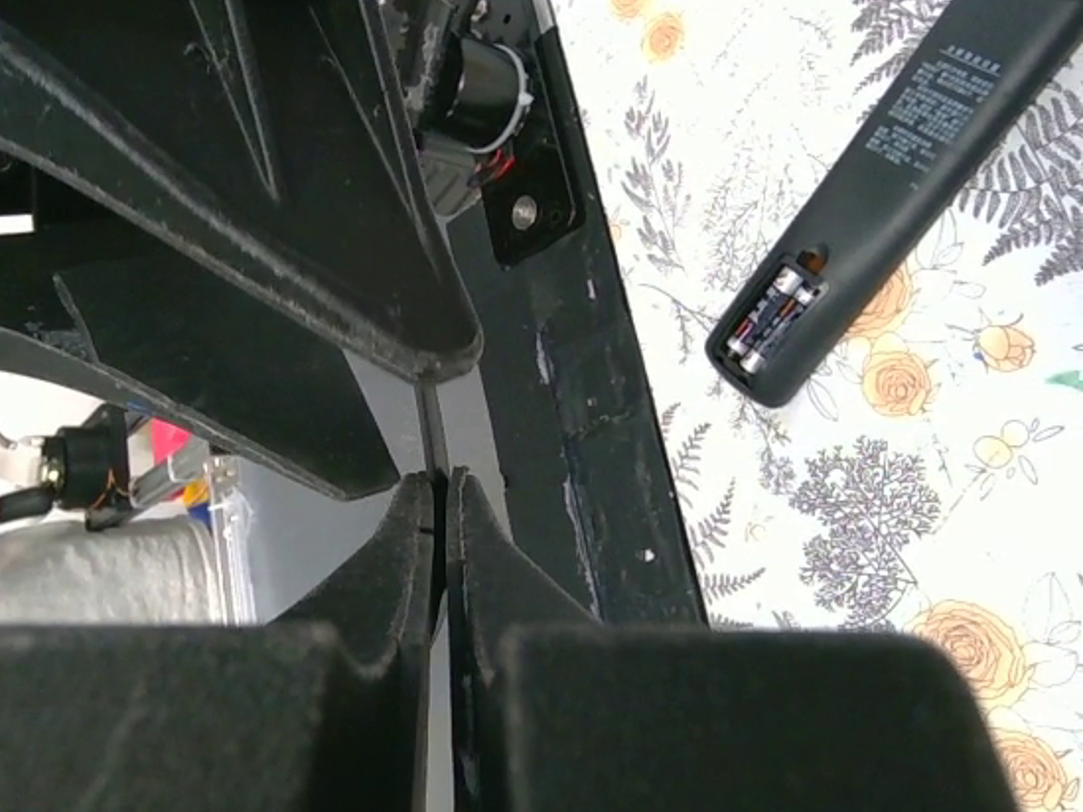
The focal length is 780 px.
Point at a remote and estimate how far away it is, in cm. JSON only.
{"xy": [926, 125], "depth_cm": 29.1}
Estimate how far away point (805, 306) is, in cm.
32.3
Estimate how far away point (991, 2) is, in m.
0.275
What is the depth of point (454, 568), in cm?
9.7
